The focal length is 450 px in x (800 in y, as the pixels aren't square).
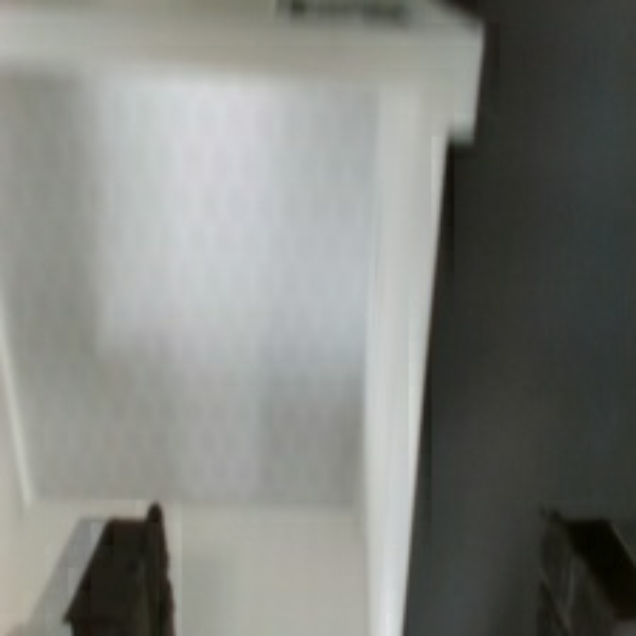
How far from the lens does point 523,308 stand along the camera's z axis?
123 millimetres

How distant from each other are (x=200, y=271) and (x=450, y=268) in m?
0.066

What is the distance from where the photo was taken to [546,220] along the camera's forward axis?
11.7 centimetres

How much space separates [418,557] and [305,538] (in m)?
0.039

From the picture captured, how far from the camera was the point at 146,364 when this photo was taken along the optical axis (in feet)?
0.401

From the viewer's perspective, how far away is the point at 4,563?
0.393ft

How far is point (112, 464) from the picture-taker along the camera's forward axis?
0.425 feet

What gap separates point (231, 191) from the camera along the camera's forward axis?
111 millimetres

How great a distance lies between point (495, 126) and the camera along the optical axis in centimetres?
11.1

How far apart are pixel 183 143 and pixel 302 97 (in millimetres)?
29

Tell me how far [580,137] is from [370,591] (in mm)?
84

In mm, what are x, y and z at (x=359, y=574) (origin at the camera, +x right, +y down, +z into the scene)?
(10, 41, 124)

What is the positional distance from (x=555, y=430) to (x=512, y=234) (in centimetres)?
3.9

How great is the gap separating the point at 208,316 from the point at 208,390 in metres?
0.013

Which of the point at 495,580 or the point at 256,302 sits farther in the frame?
the point at 495,580

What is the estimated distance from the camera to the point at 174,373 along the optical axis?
0.404ft

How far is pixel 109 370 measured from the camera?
0.122 metres

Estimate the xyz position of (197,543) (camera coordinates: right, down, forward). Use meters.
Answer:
(-0.035, 0.037, 0.127)

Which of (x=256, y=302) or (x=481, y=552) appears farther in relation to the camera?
(x=481, y=552)

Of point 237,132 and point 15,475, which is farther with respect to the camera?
point 15,475

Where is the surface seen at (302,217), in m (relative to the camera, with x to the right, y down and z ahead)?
(-0.005, -0.014, 0.113)
